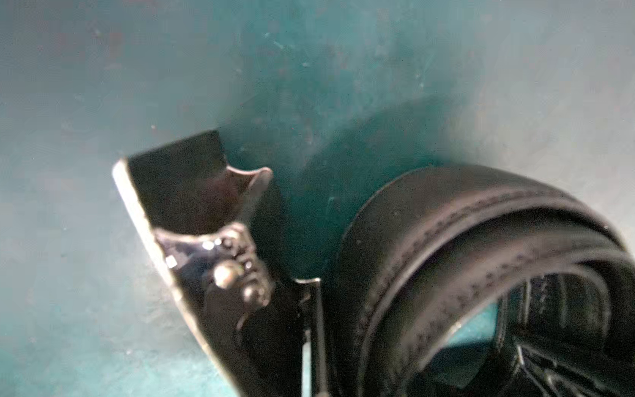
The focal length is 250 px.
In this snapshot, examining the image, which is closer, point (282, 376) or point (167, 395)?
point (282, 376)

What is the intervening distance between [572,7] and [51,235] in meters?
0.17

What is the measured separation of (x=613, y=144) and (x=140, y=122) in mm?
167

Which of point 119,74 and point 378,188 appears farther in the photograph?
point 378,188

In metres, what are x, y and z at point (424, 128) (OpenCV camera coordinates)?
(0.036, -0.022, 0.083)

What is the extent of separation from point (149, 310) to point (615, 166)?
18.4 cm

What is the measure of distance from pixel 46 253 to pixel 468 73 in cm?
13.7

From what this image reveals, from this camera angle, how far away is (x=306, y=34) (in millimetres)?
70

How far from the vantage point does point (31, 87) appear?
0.06 meters

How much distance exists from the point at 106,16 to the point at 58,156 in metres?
0.04

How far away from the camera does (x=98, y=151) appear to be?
71mm

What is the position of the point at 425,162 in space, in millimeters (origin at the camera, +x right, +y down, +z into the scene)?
(37, -12, 86)

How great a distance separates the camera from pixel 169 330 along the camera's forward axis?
0.09m

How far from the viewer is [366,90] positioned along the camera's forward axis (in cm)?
7.6

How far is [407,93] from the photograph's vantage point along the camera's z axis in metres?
0.08

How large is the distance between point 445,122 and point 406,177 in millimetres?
22

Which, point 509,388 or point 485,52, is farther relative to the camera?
point 509,388

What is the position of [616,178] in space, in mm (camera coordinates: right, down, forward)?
(125, -8, 102)

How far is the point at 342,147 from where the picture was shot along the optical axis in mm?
81

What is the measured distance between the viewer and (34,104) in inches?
2.57

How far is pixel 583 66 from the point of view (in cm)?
8.5
